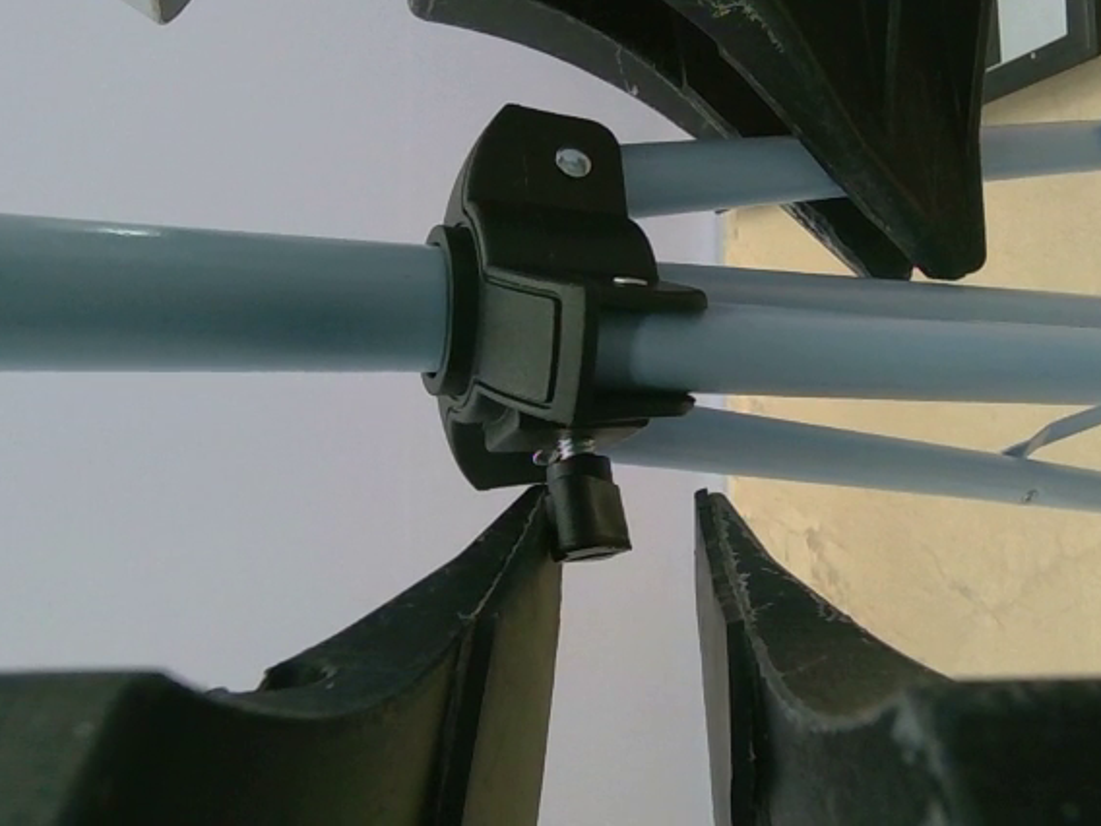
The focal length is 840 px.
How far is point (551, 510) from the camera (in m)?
0.125
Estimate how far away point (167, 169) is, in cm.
50.9
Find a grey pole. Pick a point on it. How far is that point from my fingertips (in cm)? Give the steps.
Where the fingertips would meet: at (629, 505), depth: about 14.8 cm
Grey pole: at (30, 293), depth: about 9.5 cm
Forward = object depth - fingertip depth = 9.5 - 14.8 = -5.3 cm
Right of the fingertips: about -6.6 cm
Down from the fingertips: about -3.3 cm
Straight-line distance = sqrt(forward^2 + right^2 + down^2) = sqrt((-5.3)^2 + (-6.6)^2 + (-3.3)^2) = 9.1 cm
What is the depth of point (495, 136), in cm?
12.8
